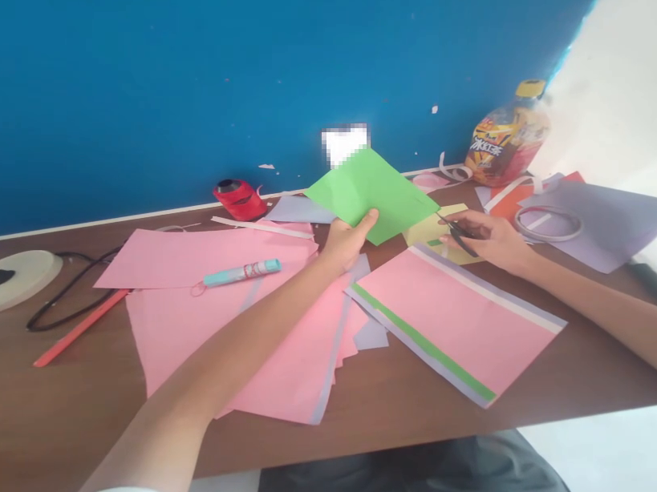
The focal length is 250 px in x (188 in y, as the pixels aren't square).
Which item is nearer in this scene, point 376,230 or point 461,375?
point 461,375

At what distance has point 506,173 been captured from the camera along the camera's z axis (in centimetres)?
38.3

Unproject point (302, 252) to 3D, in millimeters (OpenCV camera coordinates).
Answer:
(-41, 14, 415)

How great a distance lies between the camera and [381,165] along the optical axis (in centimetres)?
31.7

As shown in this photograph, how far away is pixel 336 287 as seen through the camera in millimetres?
361

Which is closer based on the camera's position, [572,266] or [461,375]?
[461,375]

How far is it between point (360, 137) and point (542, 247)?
0.35 meters

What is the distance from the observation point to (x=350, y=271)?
37.3cm

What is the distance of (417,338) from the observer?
0.30 metres

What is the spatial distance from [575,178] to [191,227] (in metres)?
0.67

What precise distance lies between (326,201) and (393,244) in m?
0.14

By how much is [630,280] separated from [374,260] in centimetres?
32.5

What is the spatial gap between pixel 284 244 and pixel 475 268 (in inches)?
11.77

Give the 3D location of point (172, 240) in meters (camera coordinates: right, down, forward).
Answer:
(-0.272, -0.015, 0.473)

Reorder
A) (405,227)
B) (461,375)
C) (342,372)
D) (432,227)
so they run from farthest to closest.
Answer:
(432,227), (405,227), (342,372), (461,375)

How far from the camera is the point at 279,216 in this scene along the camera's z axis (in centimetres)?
48.6

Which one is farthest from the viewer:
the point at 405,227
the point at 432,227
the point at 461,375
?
the point at 432,227

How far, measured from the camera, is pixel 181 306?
39.8 centimetres

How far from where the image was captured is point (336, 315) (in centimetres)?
33.6

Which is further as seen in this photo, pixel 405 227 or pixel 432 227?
pixel 432 227

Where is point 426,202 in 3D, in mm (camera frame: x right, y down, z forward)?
(132, -78, 324)

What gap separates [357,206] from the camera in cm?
35.2

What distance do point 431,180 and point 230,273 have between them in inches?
16.36
